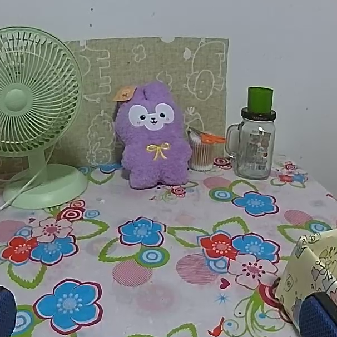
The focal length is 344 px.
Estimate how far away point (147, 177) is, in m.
0.652
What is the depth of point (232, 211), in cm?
57.6
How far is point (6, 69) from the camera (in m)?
0.452
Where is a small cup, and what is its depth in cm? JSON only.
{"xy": [201, 153], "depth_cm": 71.8}
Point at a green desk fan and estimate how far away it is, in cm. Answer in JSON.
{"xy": [19, 109], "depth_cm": 47.5}
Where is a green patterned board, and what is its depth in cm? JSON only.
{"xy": [169, 70], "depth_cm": 71.2}
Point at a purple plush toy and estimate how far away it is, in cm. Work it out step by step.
Location: (152, 139)
Endpoints: (122, 143), (186, 129)
Span in the image = √((186 - 122)² + (143 - 129)²) = 66 px
Real span ≈ 12.9 cm
Depth = focal length · real span / span in the image = 344 · 12.9 / 66 = 67.2 cm
